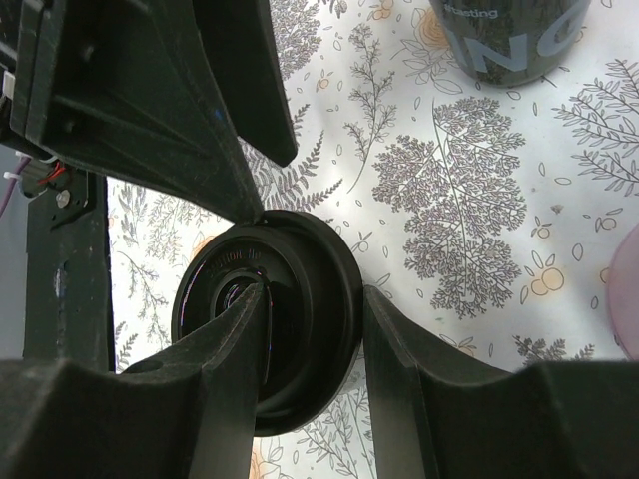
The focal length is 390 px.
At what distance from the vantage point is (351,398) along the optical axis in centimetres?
23.0

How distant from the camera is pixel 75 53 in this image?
0.112m

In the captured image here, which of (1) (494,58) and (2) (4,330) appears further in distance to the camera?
(2) (4,330)

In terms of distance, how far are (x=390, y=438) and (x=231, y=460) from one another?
0.113 feet

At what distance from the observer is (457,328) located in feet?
0.697

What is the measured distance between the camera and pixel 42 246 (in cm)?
41.9

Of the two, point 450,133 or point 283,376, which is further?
point 450,133

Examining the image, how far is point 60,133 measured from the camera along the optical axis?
0.432ft

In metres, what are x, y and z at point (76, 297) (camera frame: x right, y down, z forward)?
(-0.233, 0.052, 0.372)

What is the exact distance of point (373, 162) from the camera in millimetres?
259

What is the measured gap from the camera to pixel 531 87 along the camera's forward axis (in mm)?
223

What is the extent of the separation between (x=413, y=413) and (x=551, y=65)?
0.719ft

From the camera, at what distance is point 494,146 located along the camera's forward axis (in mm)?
225

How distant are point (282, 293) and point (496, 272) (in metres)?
0.128

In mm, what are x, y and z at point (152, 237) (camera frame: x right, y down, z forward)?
(-146, -6, 341)

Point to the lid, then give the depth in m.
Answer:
(291, 319), 0.137 m

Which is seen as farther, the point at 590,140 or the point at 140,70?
the point at 590,140

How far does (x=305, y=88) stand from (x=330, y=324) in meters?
0.221
